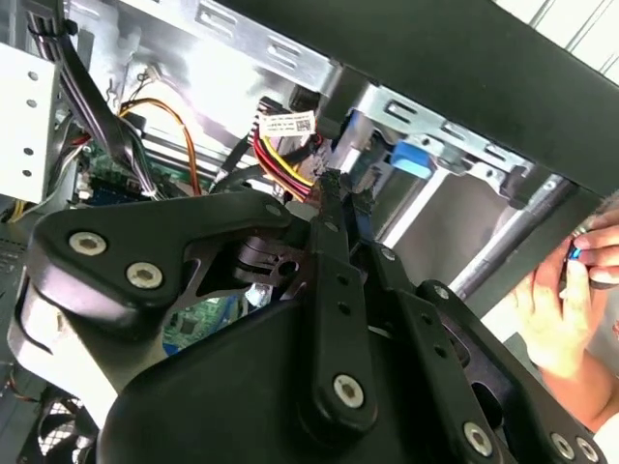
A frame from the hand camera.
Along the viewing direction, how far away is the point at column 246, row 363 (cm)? 6.8
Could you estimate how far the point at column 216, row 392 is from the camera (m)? 0.061
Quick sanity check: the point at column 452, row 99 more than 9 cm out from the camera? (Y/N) Y.
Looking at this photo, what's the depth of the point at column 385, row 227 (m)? 0.190
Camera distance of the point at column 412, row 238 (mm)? 283
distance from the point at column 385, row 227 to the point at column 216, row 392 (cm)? 14.2
